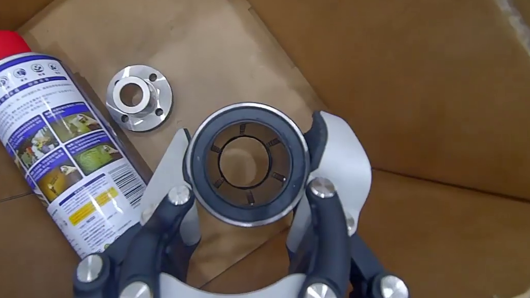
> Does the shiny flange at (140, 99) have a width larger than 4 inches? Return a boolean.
False
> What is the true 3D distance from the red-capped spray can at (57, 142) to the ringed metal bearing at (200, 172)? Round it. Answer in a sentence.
It's about 4 inches.
